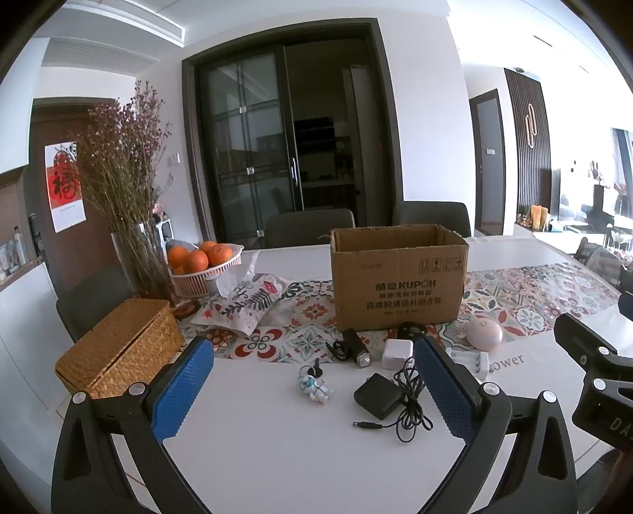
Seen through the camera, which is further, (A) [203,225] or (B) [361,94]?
(A) [203,225]

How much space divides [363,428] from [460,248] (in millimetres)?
298

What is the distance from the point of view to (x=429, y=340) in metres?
0.10

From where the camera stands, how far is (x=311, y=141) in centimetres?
175.5

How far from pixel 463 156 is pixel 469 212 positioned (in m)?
0.42

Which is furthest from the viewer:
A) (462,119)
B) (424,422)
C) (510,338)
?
(462,119)

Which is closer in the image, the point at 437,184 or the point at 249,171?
the point at 437,184

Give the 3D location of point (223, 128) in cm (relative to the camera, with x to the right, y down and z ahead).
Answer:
(-71.0, -109.9, 158.6)

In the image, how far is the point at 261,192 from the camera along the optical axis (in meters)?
1.78

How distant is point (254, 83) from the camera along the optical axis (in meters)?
1.42

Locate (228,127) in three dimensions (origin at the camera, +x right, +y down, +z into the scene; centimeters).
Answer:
(-66.8, -110.1, 158.1)

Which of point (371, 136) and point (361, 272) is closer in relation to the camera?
point (361, 272)

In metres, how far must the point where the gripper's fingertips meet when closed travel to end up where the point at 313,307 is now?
0.39

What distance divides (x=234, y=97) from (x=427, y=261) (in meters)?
1.90

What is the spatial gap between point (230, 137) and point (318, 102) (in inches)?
29.35

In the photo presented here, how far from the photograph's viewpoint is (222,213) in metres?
1.89

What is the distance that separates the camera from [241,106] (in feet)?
4.93

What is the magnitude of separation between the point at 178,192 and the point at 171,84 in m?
0.97

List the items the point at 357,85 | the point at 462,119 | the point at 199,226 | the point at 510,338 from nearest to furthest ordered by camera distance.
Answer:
the point at 510,338
the point at 462,119
the point at 357,85
the point at 199,226

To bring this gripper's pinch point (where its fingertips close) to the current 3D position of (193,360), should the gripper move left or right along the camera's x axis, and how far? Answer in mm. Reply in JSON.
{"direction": "left", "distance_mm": 49}

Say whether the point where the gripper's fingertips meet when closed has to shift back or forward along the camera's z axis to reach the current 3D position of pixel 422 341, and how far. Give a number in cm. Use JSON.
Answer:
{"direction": "back", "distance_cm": 3.1}

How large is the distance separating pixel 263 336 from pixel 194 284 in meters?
0.28

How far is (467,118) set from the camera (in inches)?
49.34

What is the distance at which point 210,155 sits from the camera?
1.68 metres

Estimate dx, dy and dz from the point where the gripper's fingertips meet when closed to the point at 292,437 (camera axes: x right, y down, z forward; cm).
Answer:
(-2.6, 17.2, 11.5)

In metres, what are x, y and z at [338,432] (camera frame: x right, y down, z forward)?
(0.030, 0.199, 0.246)

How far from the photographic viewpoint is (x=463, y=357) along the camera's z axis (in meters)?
0.31
